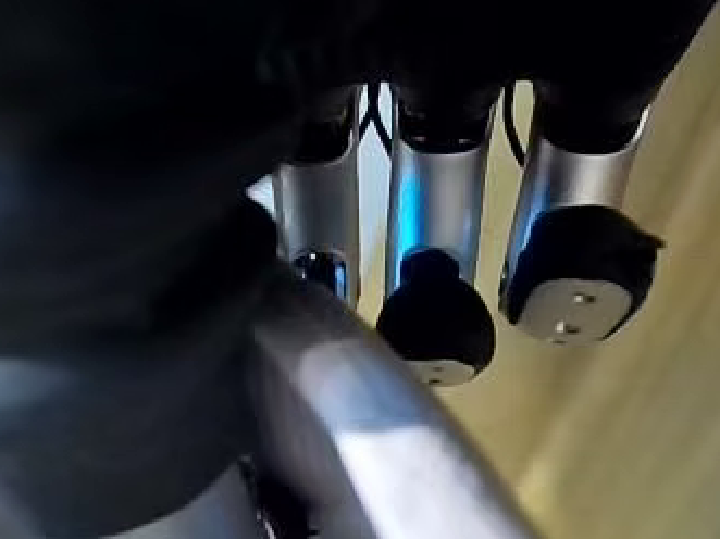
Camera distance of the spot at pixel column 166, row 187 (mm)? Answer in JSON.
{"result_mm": 50}
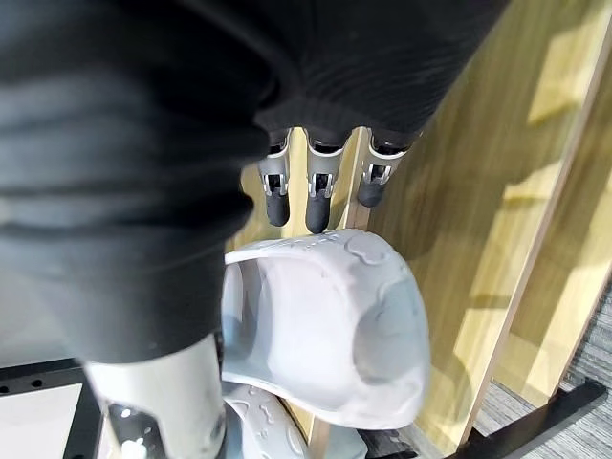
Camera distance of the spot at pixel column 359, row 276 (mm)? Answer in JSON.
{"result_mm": 125}
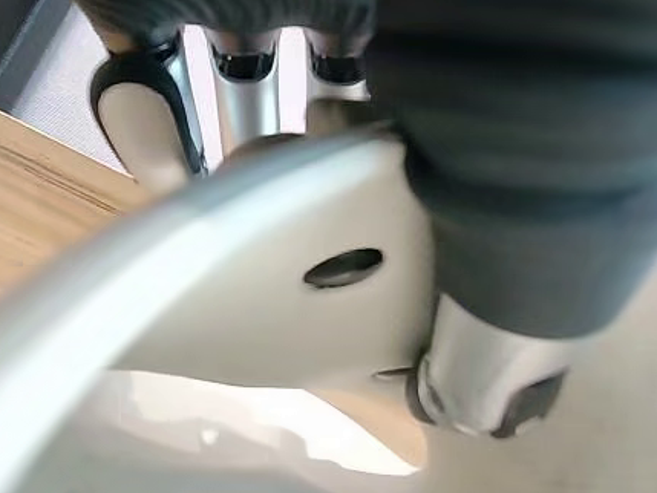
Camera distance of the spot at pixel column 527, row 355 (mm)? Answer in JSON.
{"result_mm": 74}
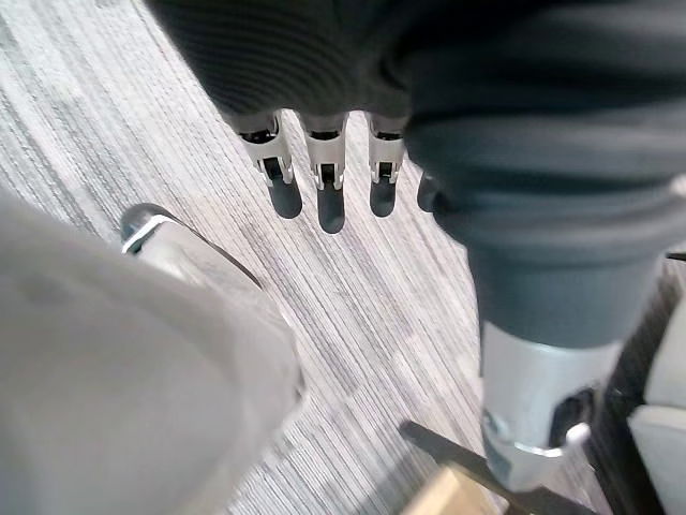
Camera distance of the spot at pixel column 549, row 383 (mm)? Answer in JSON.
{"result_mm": 69}
